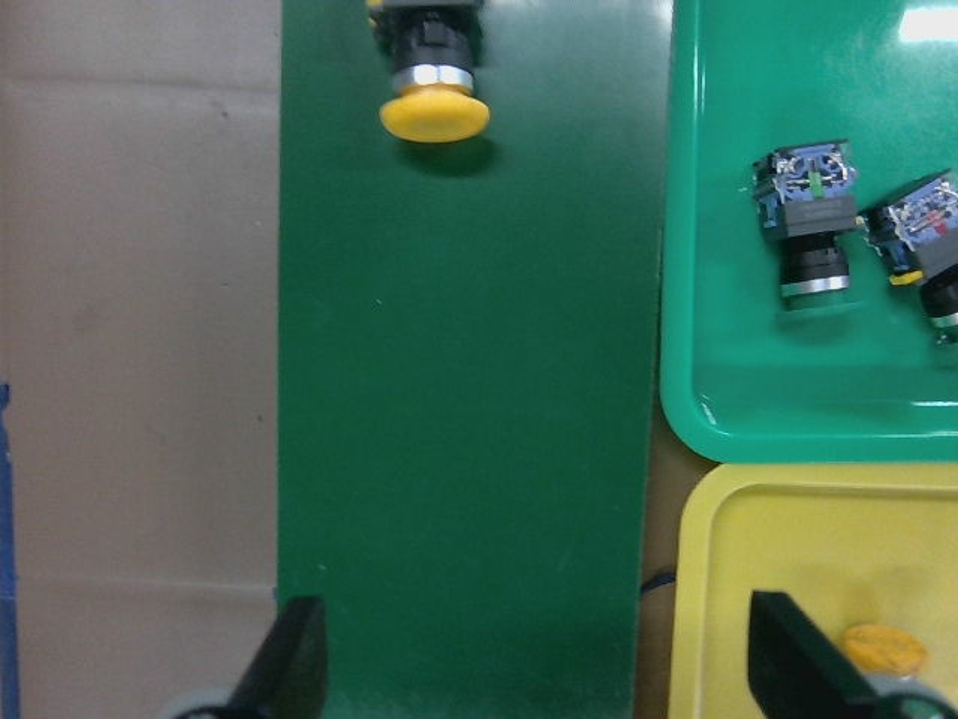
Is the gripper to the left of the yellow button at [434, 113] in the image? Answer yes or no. No.
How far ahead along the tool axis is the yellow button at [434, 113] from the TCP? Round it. Close to 0.10 meters.
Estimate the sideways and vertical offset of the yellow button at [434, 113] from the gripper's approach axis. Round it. Go 0.03 meters left and 0.14 meters up.
